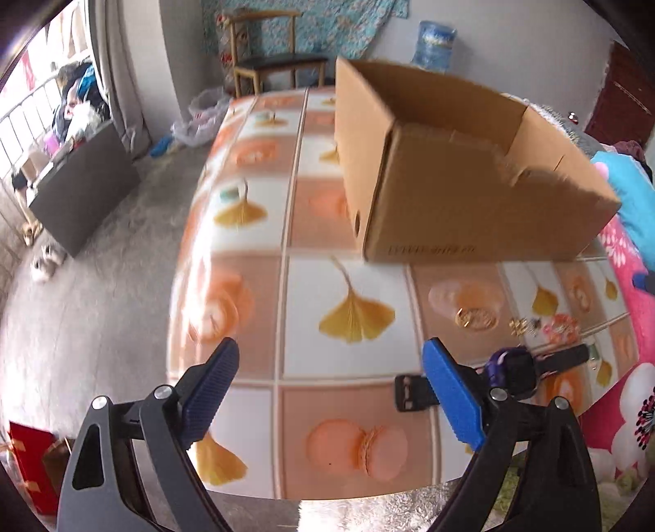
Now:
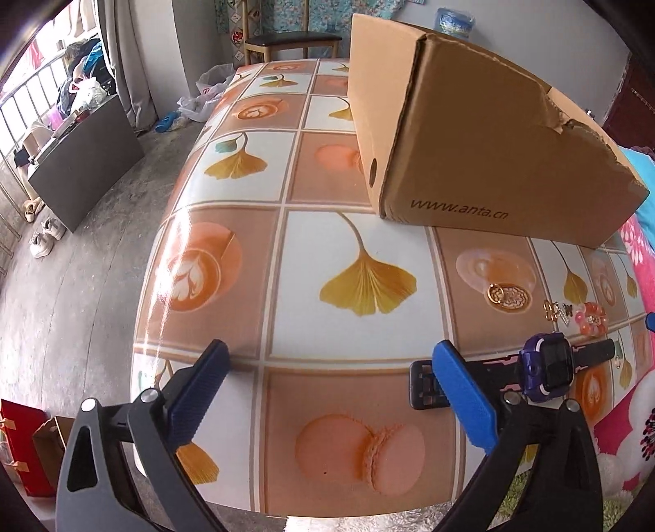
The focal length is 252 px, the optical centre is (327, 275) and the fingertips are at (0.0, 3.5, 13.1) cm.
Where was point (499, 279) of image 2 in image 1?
[467, 305]
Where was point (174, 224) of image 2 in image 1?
[192, 269]
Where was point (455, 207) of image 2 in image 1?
[427, 248]
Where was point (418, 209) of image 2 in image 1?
[394, 255]
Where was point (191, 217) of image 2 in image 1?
[208, 264]
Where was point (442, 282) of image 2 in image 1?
[416, 312]
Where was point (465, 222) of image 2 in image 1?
[438, 258]
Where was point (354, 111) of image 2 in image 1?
[341, 157]
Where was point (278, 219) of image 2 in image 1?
[281, 264]
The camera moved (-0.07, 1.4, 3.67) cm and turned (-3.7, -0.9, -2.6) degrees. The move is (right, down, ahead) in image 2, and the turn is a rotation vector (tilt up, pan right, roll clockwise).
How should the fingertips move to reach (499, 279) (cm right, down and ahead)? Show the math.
Match in image 1: (467, 305)
Lens distortion: too large to triangulate
Estimated depth ≈ 14.1 cm
Right of the camera ≈ 11.5 cm
Down from the camera ≈ 0.3 cm
Offset = (right, down, depth) - fingertips = (11.5, 0.3, 14.1) - (0.0, 3.5, 13.1) = (11.5, -3.2, 1.0) cm
Between the fingers? no
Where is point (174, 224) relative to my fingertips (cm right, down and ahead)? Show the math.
Match in image 1: (192, 269)
Lens distortion: too large to triangulate
Estimated depth ≈ 15.5 cm
Right of the camera ≈ -11.1 cm
Down from the camera ≈ -3.7 cm
Offset = (right, down, depth) - fingertips = (-11.1, -3.7, 15.5) - (0.0, 3.5, 13.1) = (-11.1, -7.2, 2.4) cm
Between the fingers? no
